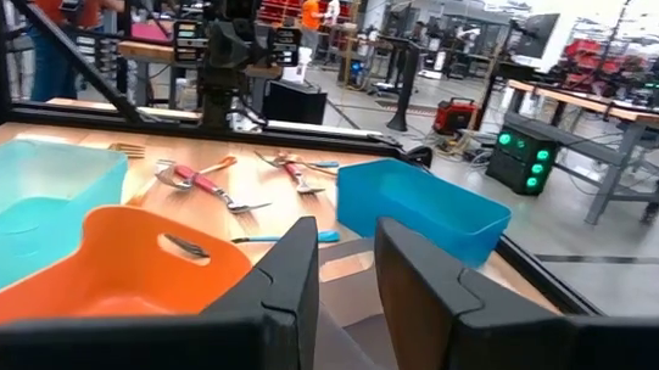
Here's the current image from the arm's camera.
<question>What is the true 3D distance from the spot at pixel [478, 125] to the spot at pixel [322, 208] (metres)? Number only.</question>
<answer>4.55</answer>
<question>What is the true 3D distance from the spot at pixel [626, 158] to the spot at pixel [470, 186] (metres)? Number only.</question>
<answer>1.09</answer>
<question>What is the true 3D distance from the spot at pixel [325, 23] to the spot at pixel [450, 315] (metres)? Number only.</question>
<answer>5.01</answer>
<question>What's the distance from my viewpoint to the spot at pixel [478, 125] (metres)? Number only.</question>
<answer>4.69</answer>
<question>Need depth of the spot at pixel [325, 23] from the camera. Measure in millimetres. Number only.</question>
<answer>4683</answer>
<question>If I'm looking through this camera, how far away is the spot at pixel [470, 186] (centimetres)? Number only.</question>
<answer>349</answer>
